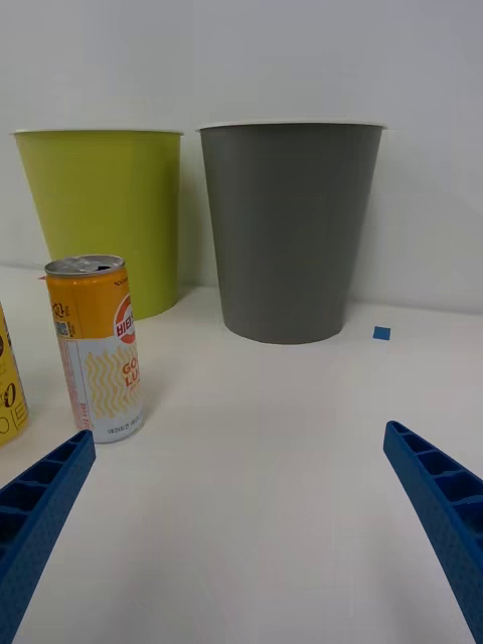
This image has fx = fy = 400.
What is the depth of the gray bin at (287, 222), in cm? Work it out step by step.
Actual span ≈ 22.7 cm
Edge pixels: (291, 123), (291, 342)
Span in pixels = 342 - 123 = 219 px
Depth = focal length · actual span / span in pixels = 400 · 22.7 / 219 = 41.5 cm
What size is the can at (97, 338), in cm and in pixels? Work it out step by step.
Actual span ≈ 13.9 cm
Edge pixels: (83, 255), (115, 440)
Span in pixels = √((115 - 83)² + (440 - 255)²) = 188 px
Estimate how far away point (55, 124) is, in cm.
62.2
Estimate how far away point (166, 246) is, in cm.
52.1
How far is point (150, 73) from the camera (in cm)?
54.8
